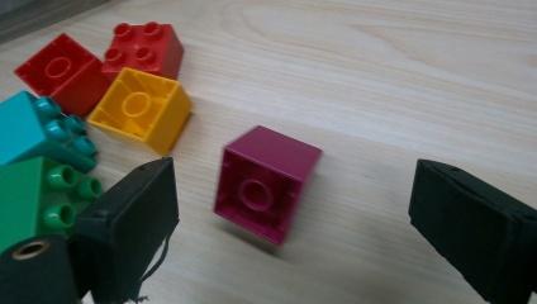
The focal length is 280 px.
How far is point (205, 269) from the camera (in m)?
0.113
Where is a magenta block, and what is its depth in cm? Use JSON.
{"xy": [269, 161], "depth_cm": 10.2}
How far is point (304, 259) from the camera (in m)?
0.111
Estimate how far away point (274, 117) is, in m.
0.139
